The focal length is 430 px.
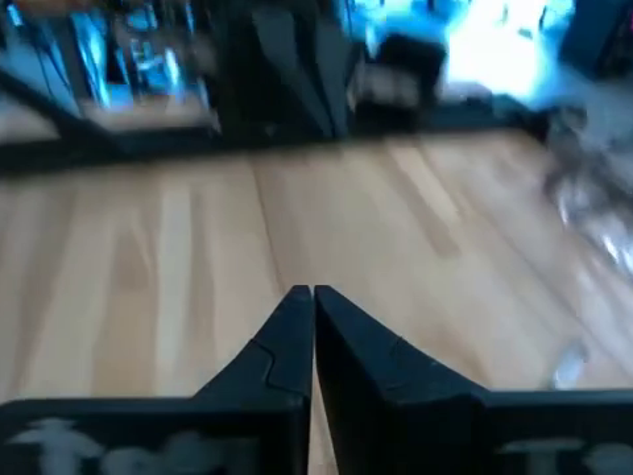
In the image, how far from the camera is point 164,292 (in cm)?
33.5

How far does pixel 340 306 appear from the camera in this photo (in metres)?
0.092

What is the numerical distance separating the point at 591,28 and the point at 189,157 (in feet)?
10.600

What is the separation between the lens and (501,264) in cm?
37.6

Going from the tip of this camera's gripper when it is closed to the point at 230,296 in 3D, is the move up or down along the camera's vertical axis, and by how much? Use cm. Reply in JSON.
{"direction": "down", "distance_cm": 2.9}

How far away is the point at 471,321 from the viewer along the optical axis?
12.96 inches

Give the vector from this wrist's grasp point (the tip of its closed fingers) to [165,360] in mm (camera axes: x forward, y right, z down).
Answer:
(179, -105, 68)

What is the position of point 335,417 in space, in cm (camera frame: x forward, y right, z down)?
(8.5, 0.4, 3.5)

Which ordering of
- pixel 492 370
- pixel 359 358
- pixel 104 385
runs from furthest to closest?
pixel 492 370 → pixel 104 385 → pixel 359 358

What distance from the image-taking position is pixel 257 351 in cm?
7.1

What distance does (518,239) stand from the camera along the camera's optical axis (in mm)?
403

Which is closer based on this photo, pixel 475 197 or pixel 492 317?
pixel 492 317

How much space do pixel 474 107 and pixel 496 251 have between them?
26.0cm

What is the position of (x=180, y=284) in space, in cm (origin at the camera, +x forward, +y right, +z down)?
(34.3, -11.2, 3.8)

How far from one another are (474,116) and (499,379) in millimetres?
362

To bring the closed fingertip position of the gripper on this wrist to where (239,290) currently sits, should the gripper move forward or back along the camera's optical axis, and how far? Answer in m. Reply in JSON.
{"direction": "forward", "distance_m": 0.231}

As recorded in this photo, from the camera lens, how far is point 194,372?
284 mm

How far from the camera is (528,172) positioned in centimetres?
48.9

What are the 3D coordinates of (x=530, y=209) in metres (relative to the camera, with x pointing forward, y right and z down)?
(0.439, 0.208, -0.028)

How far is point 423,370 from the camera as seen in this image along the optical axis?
67 mm

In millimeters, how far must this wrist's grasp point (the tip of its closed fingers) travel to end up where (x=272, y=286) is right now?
240

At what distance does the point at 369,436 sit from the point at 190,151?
1.507 feet

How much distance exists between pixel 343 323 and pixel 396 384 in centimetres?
2.2

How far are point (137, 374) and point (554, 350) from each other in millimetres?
288

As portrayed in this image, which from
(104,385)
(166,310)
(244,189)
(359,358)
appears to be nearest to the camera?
(359,358)

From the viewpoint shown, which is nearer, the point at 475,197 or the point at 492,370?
the point at 492,370

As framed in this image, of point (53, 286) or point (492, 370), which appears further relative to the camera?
point (53, 286)
